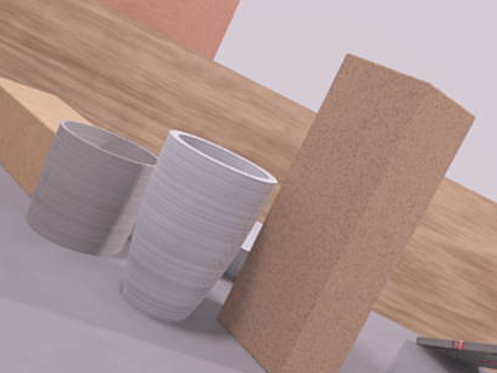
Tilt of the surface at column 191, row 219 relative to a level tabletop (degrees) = 86
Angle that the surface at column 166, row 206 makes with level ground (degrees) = 85
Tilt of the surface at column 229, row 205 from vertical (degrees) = 2
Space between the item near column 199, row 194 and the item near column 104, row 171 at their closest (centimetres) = 1.8
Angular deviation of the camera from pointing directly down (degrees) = 81
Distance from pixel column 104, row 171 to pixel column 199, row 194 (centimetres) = 6.9
